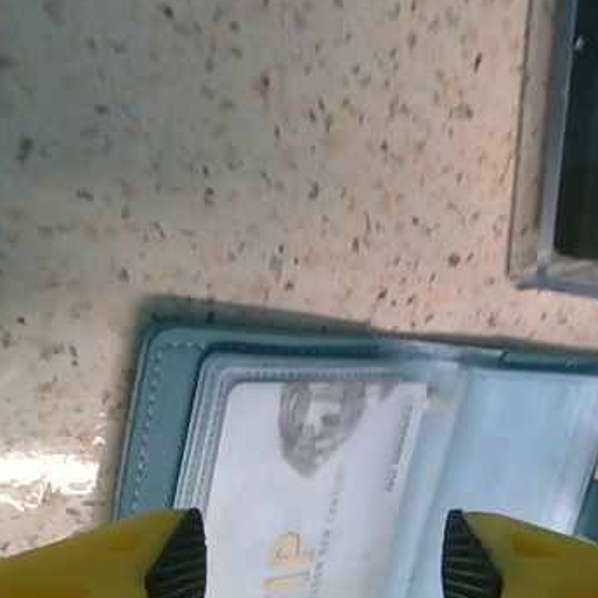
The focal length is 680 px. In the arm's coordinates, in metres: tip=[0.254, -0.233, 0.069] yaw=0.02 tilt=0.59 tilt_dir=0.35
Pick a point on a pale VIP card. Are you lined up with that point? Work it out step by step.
Pale VIP card: pixel (299, 524)
Where the gripper would land: (191, 408)
Offset right in the image ≈ 0.023 m
Offset up in the image ≈ -0.033 m
Image right, in the arm's axes = (cos(yaw), sin(yaw)) = (cos(0.02), sin(0.02)) = (1.000, 0.020)
Image up, in the arm's axes = (-sin(yaw), cos(yaw)) = (-0.020, 1.000)
Move = offset right × image right + offset up × image up = 0.023 × (1.000, 0.020) + (-0.033) × (-0.020, 1.000) = (0.024, -0.033) m
Goal = tip + move = (0.254, -0.233) + (0.024, -0.033) = (0.278, -0.266) m
Length of the move = √(0.024² + (-0.033)²) = 0.041 m
Lined up (within 0.02 m)? 0.041 ≥ 0.02, so no
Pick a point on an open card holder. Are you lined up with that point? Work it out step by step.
Open card holder: pixel (156, 403)
Where the gripper would land: (191, 408)
Offset right in the image ≈ -0.006 m
Offset up in the image ≈ 0.001 m
Image right, in the arm's axes = (cos(yaw), sin(yaw)) = (cos(0.02), sin(0.02)) = (1.000, 0.020)
Image up, in the arm's axes = (-sin(yaw), cos(yaw)) = (-0.020, 1.000)
Move = offset right × image right + offset up × image up = -0.006 × (1.000, 0.020) + 0.001 × (-0.020, 1.000) = (-0.006, 0.001) m
Goal = tip + move = (0.254, -0.233) + (-0.006, 0.001) = (0.248, -0.232) m
Length of the move = √((-0.006)² + 0.001²) = 0.006 m
Lined up (within 0.02 m)? 0.006 < 0.02, so yes
